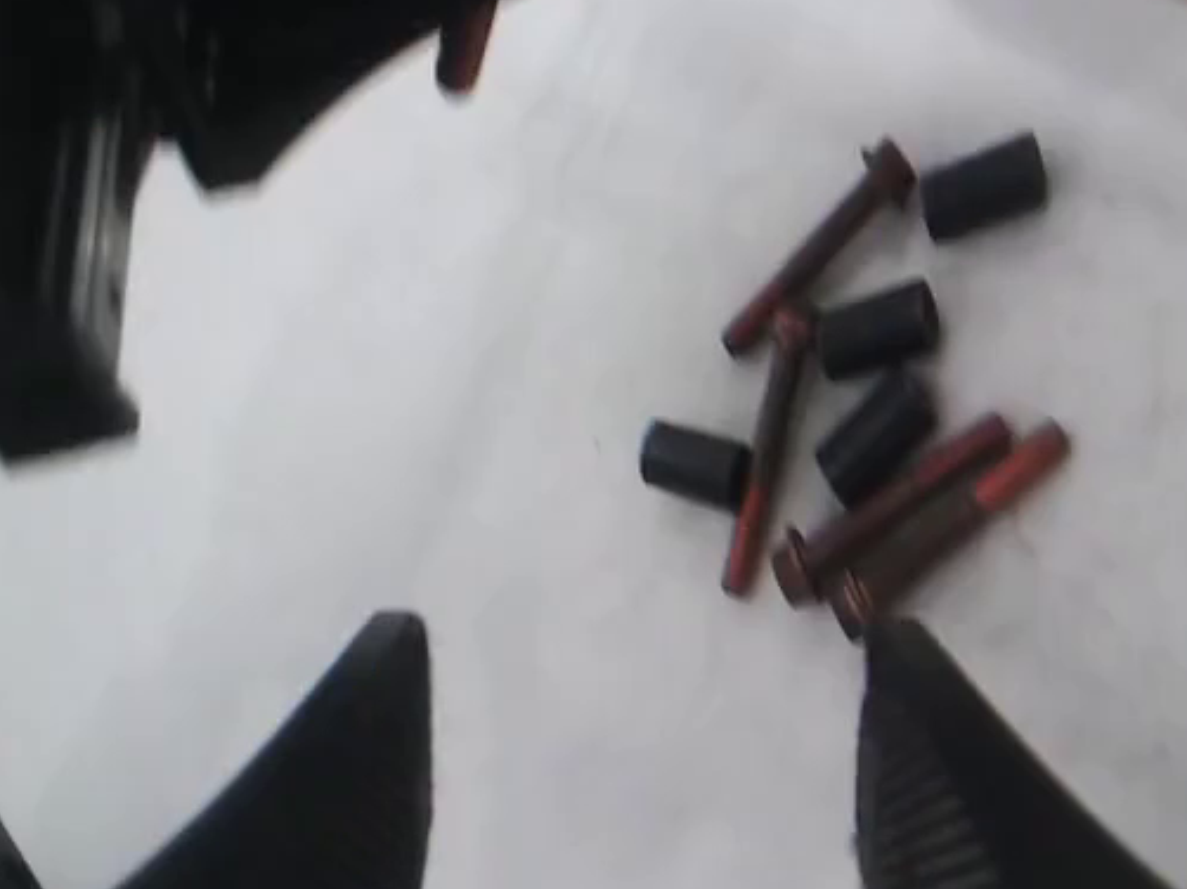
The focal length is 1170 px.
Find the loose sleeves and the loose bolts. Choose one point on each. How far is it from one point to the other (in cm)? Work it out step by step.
Loose sleeves: at (878, 329), depth ≈ 32.1 cm
Loose bolts: at (809, 256), depth ≈ 34.2 cm
Difference in the image plane ≈ 2.7 cm
Depth difference = 34.2 - 32.1 = 2.1 cm
Total distance = sqrt(difference in the image plane^2 + depth difference^2) = sqrt(2.7^2 + 2.1^2) = 3.4 cm
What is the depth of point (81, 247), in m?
0.179
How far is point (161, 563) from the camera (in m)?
0.455
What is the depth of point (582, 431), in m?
0.372
